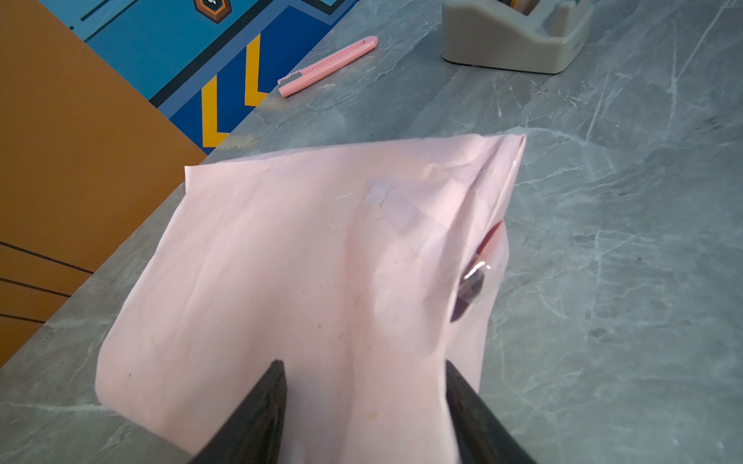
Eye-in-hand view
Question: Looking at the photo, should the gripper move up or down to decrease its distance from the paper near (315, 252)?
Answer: up

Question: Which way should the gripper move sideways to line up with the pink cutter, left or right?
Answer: left

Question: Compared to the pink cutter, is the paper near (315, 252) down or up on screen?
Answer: down

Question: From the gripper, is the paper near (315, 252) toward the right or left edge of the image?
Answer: left

